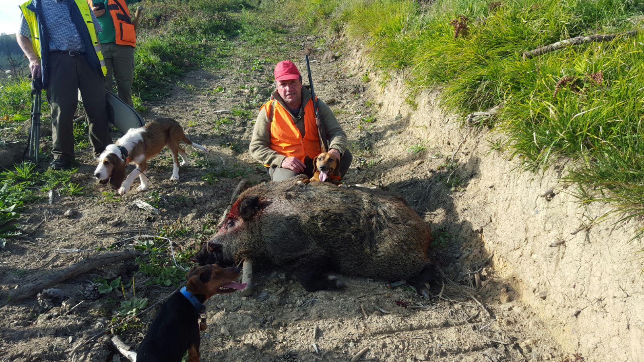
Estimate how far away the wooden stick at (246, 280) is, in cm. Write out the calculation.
Edge pixels: (247, 260), (245, 297)
Real span ≈ 36.0 cm
Span in pixels = sqrt((247 - 245)^2 + (297 - 260)^2) = 37 px
Focal length ≈ 380 px
Depth = focal length * real span / span in pixels = 380 * 36.0 / 37 = 369.7 cm
